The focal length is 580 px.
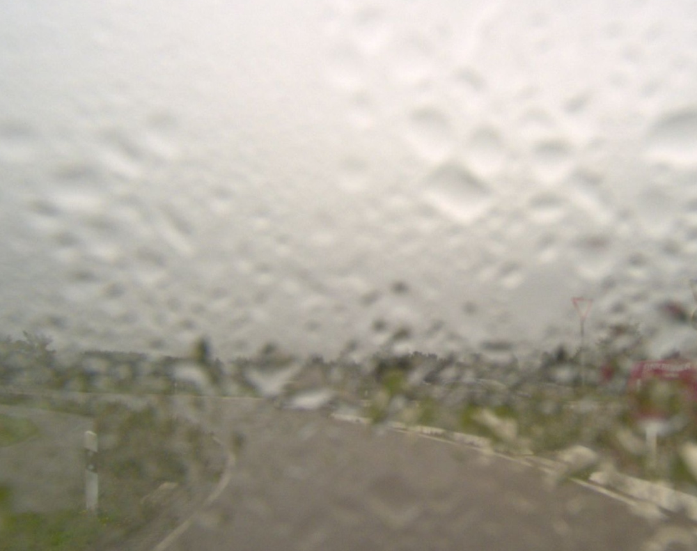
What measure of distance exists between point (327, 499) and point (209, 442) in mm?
6250

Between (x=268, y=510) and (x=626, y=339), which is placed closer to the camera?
(x=268, y=510)

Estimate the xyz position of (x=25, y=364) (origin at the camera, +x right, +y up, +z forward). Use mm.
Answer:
(-41003, -12078, 80153)

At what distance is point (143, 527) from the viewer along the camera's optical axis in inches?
275

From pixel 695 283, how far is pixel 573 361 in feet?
181

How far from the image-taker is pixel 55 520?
7.54 m

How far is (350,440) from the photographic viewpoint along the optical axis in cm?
1596

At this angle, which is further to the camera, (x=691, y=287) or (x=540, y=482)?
(x=691, y=287)

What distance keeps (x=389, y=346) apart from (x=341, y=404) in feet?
49.5

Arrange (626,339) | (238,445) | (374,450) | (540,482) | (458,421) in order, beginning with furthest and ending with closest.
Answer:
(626,339)
(458,421)
(238,445)
(374,450)
(540,482)

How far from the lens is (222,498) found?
8.72 meters

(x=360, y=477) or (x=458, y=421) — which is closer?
(x=360, y=477)

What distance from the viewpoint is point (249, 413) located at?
27979 mm

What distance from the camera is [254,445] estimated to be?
53.8 feet

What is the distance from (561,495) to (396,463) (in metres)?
4.34

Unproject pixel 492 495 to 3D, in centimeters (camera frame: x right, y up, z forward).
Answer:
(205, -306, 761)

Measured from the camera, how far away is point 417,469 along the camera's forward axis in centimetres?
1021

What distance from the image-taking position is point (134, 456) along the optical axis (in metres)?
10.5

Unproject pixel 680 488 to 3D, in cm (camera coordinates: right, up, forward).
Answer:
(419, -261, 650)

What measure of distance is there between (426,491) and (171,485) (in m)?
4.36

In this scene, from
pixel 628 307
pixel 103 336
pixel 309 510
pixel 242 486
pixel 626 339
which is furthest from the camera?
pixel 626 339

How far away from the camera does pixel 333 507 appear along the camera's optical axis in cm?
764

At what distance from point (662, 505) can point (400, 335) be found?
3718cm
